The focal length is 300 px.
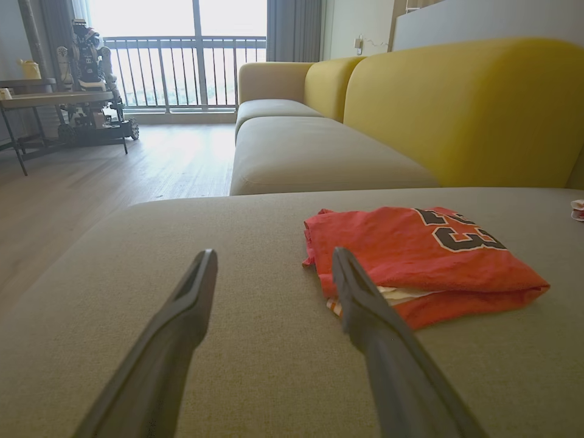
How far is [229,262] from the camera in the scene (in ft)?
1.160

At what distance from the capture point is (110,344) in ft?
0.831

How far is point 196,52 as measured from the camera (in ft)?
11.899

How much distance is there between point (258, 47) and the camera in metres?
3.736

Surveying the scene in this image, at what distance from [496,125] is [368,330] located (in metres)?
0.856

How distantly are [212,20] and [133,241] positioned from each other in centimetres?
404.5

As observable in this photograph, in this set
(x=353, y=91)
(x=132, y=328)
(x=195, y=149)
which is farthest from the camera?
(x=195, y=149)

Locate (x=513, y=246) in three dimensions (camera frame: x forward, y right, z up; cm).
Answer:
(39.5, 28.3, -3.5)

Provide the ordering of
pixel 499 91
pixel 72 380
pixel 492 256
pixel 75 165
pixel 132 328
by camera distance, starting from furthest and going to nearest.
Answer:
pixel 75 165
pixel 499 91
pixel 492 256
pixel 132 328
pixel 72 380

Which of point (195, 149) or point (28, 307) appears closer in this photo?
point (28, 307)

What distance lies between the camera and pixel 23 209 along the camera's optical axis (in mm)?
1405

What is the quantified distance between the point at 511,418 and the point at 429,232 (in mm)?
183

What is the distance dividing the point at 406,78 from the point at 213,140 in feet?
6.855

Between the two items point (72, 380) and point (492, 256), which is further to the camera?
point (492, 256)

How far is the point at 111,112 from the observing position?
2.864 metres

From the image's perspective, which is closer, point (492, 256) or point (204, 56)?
point (492, 256)

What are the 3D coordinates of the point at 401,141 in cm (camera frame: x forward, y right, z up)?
(110.0, 39.4, 28.2)

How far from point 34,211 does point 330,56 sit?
2954mm

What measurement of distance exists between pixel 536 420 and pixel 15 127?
3228mm

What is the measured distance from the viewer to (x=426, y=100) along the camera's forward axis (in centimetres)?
94.7

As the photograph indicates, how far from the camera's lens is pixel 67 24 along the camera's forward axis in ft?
9.642

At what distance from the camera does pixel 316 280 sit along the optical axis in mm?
328

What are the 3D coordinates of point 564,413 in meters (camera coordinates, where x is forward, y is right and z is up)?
(0.232, 0.210, -0.150)
